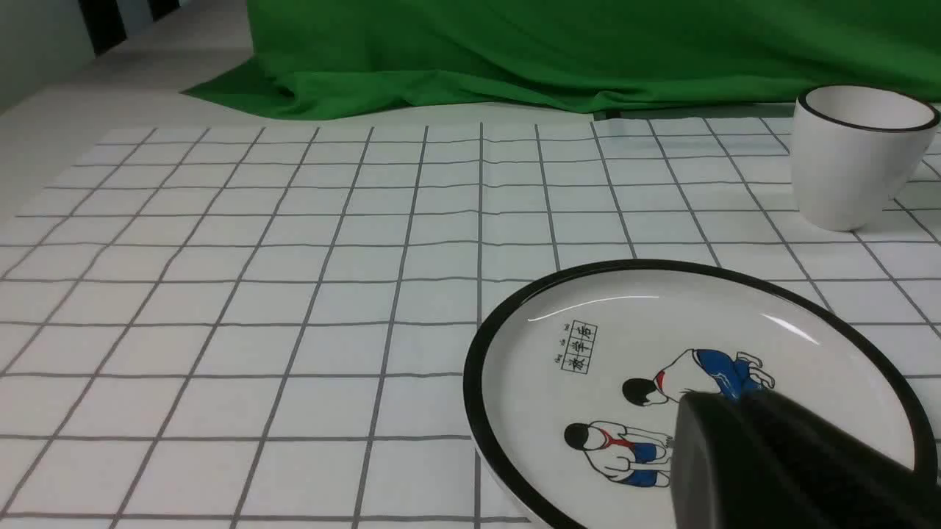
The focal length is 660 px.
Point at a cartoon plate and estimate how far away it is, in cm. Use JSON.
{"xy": [622, 335], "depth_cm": 33.5}
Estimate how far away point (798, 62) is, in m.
0.581
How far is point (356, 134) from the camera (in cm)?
56.6
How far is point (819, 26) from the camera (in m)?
0.566
